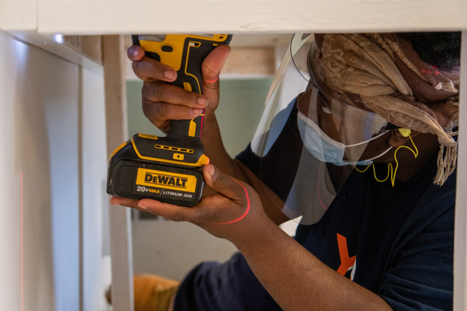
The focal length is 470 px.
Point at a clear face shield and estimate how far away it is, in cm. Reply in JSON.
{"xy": [310, 137], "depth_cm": 69.1}
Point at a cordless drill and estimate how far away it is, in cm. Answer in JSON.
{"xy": [182, 138], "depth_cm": 57.2}
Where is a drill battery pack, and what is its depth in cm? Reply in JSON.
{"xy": [157, 170], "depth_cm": 52.5}
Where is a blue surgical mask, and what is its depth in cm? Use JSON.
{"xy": [328, 144], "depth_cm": 67.1}
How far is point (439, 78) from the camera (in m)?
0.52
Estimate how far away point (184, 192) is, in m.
0.53
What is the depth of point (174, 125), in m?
0.58
